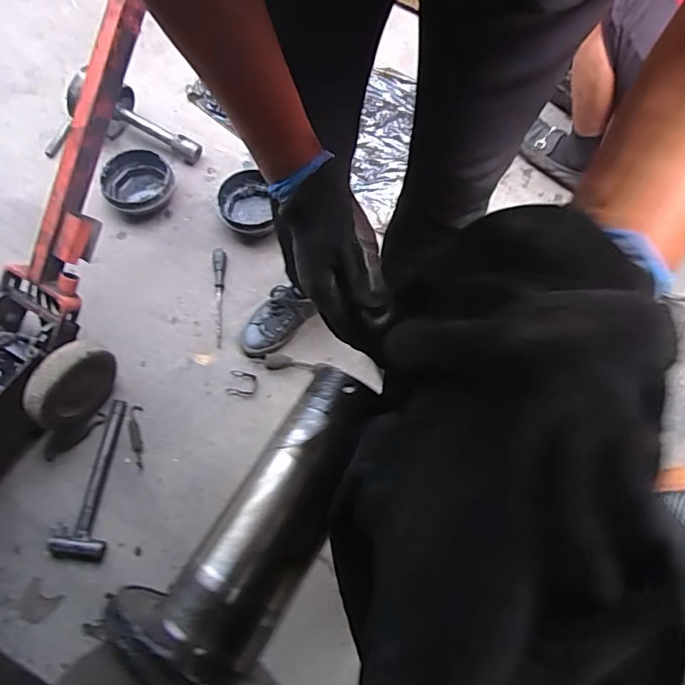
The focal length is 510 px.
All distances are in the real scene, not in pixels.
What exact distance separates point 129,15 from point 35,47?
0.875m

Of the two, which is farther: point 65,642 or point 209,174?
point 209,174

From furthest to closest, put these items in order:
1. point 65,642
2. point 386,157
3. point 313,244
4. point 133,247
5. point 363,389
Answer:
1. point 386,157
2. point 133,247
3. point 65,642
4. point 363,389
5. point 313,244

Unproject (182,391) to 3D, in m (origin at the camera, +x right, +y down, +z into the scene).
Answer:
(-0.327, 0.099, 1.036)

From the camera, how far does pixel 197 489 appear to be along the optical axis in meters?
0.954

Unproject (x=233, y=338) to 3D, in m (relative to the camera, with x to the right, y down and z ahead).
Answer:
(-0.233, -0.008, 1.079)

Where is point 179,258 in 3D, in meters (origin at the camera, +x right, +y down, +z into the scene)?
(-0.372, -0.191, 1.156)

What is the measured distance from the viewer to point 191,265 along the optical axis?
1151 mm

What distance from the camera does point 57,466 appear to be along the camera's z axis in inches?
38.31

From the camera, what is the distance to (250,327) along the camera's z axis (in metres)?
1.061

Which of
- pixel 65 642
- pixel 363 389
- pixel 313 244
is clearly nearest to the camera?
pixel 313 244

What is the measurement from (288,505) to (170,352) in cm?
73.4

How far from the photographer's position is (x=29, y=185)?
124.8 cm

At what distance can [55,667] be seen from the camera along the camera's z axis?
842 mm

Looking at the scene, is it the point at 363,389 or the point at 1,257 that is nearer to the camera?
the point at 363,389

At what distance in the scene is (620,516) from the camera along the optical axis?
0.197 m

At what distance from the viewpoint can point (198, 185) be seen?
121.8 cm

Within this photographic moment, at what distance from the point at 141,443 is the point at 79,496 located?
138mm

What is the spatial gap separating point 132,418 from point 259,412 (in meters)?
0.247

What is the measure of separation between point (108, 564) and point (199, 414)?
0.990 feet

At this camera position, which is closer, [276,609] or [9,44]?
[276,609]

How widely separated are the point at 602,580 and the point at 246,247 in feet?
3.493

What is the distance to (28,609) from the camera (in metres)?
0.884
